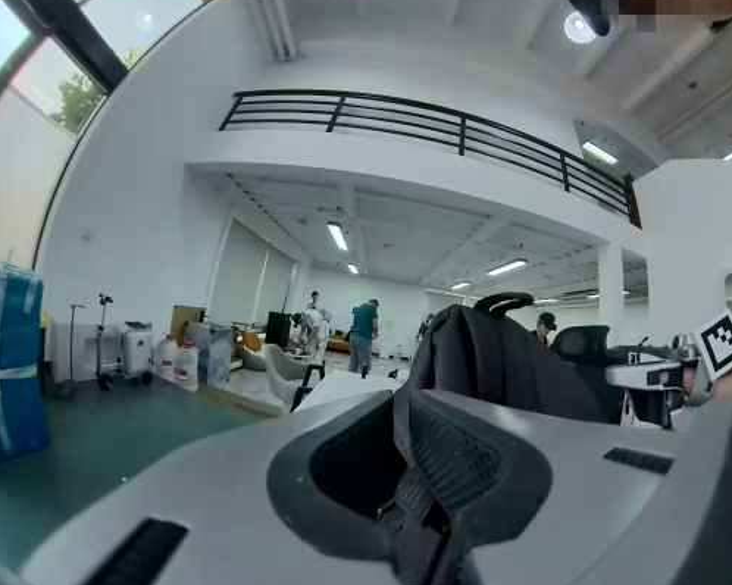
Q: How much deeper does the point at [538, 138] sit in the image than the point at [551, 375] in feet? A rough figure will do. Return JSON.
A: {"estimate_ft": 6}
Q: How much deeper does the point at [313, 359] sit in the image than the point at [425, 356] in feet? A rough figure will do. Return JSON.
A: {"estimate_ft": 13}
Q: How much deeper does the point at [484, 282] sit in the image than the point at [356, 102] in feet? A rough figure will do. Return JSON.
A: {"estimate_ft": 10}
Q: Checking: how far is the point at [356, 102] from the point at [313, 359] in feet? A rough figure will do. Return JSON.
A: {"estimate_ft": 14}
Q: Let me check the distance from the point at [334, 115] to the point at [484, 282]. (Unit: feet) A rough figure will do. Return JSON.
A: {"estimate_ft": 16}
